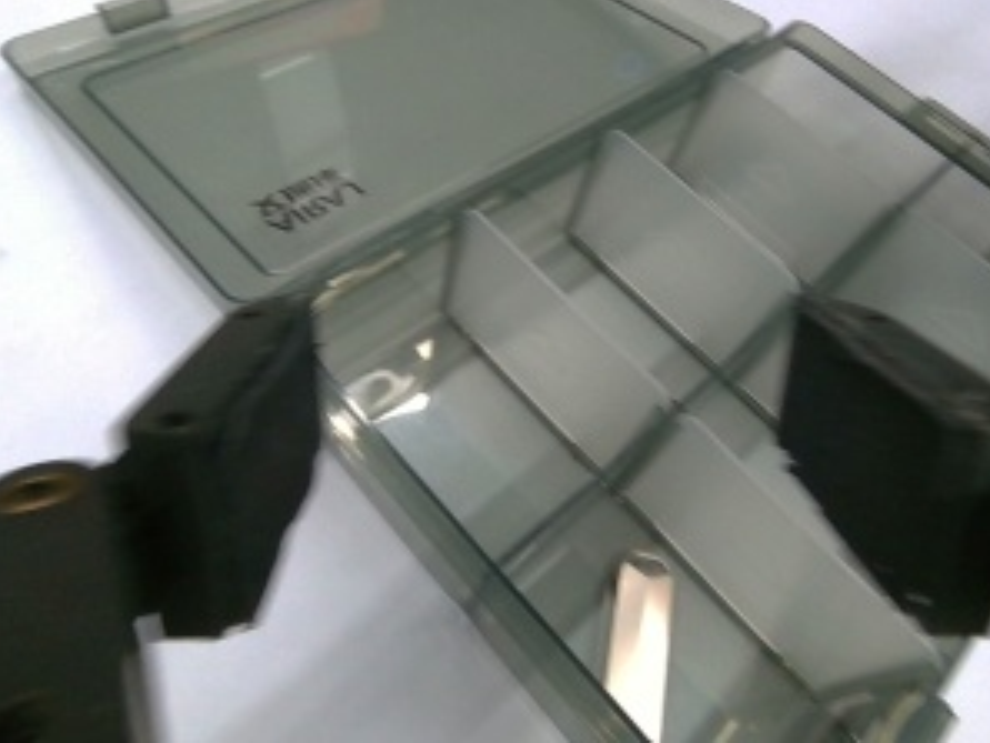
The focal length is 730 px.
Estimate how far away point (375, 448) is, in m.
0.129
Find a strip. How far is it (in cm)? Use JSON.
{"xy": [645, 634], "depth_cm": 15.6}
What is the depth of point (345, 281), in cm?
14.9
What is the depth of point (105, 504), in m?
0.067
